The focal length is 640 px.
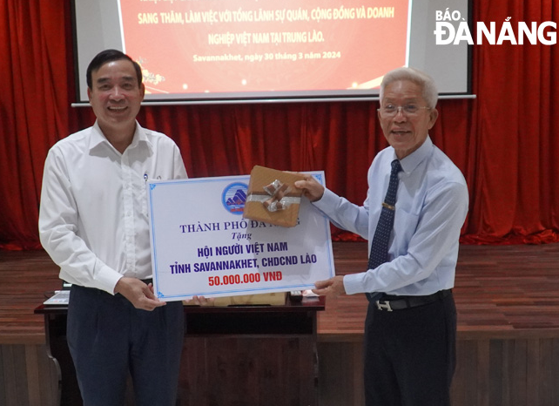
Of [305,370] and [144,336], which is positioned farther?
[305,370]

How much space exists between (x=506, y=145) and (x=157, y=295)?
12.6 ft

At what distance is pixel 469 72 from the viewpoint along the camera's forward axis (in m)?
4.80

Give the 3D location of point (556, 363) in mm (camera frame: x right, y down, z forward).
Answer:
(1227, 711, 2846)

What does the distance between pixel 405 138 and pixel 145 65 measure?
11.6 feet

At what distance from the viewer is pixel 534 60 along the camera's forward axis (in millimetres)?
4813

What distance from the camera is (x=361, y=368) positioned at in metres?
2.83

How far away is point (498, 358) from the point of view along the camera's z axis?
285cm

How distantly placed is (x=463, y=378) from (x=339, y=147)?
101 inches

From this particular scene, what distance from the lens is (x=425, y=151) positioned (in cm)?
180

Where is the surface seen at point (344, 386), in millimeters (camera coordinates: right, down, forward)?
(289, 816, 2858)

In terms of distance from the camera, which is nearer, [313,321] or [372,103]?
[313,321]

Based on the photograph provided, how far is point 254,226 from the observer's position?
1.93 meters

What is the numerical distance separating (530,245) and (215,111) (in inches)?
103

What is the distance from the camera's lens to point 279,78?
486 centimetres

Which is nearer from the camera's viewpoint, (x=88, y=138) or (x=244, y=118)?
(x=88, y=138)

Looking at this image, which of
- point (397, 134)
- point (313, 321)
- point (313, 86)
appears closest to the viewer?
point (397, 134)

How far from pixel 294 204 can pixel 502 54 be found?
3.50 meters

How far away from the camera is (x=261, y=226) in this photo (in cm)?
193

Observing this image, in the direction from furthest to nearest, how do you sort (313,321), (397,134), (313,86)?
(313,86) > (313,321) > (397,134)

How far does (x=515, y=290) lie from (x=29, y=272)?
3097 millimetres

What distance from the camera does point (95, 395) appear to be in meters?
1.81

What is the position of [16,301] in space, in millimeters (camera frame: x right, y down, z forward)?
(-1468, 551, 3572)
